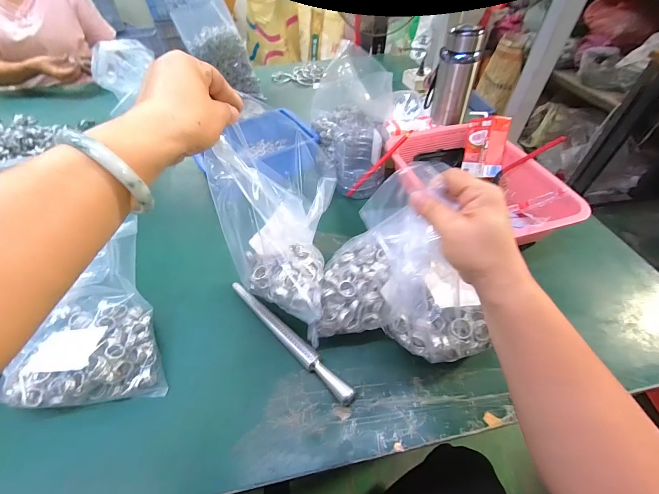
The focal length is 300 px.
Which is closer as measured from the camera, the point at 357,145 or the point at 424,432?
the point at 424,432

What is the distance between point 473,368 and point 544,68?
1.560 ft

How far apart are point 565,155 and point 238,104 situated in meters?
1.90

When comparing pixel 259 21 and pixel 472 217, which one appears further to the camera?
pixel 259 21

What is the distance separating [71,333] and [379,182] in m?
0.54

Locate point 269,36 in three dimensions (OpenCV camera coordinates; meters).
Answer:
(-0.433, -1.510, 2.173)

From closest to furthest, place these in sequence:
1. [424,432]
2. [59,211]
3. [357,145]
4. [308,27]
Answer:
[59,211], [424,432], [357,145], [308,27]

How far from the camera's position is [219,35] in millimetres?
790

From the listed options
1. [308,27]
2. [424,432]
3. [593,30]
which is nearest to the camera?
[424,432]

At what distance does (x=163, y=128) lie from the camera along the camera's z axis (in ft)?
0.70

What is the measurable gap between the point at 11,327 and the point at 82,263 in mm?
49

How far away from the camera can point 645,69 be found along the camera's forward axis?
116.2 centimetres

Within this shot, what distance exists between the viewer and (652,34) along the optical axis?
1176 mm

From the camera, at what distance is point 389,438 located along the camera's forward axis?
0.34 m

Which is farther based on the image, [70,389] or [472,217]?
[70,389]

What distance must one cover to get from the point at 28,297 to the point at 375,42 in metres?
1.47

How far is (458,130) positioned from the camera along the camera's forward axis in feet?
2.01

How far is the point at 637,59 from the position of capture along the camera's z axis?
121.2 centimetres

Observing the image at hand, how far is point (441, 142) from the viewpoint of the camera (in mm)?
616

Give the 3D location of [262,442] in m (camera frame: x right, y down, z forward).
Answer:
(-0.075, 0.219, 0.340)

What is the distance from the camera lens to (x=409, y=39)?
1960 millimetres

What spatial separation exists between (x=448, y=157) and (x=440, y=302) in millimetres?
326

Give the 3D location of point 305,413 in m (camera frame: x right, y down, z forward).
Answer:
(-0.027, 0.194, 0.352)
